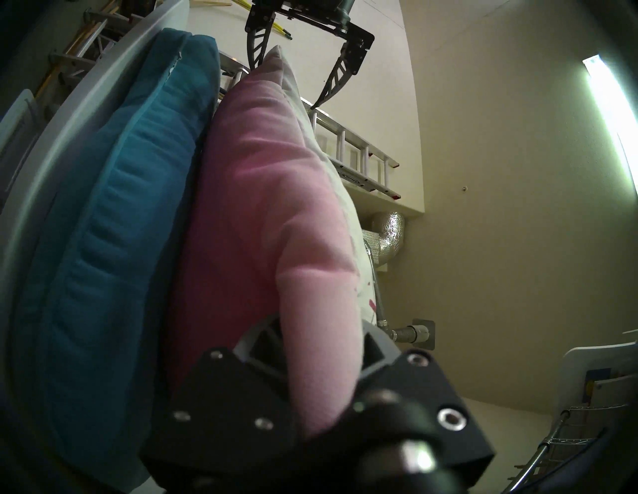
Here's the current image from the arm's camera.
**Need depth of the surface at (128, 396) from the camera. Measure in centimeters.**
10.6cm

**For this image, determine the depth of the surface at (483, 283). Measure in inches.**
76.5in

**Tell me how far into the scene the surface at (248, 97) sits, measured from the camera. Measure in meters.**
0.175m

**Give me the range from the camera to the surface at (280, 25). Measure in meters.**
1.972m

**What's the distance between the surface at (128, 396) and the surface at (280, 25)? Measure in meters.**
2.813m

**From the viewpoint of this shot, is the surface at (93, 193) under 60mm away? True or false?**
false

